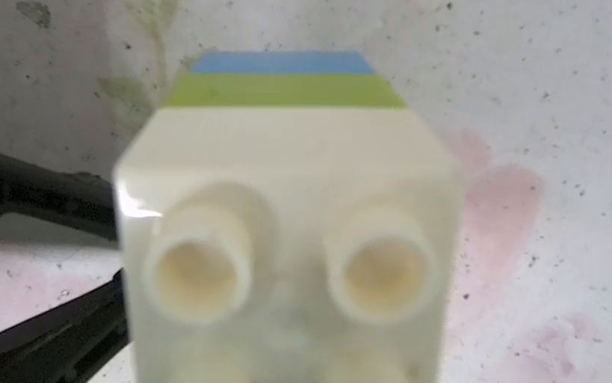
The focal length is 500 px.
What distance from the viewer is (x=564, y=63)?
0.142 meters

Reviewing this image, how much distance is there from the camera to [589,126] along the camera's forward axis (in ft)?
0.492

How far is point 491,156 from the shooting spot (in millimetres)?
151

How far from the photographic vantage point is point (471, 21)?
0.136 meters

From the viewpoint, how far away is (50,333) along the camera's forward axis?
0.120 m

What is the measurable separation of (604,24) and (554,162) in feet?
0.124

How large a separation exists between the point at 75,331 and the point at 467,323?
0.121m

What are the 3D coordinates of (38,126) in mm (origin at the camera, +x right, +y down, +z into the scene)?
(-77, -18, 139)

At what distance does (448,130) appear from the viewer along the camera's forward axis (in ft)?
0.483

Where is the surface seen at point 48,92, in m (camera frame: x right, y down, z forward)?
(-0.072, -0.026, 0.135)

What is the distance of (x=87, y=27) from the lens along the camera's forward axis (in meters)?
0.129

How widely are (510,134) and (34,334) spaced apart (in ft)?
0.448

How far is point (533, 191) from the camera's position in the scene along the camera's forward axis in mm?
156

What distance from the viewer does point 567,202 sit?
0.520ft

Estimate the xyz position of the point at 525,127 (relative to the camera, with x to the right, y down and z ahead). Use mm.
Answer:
(63, -18, 149)
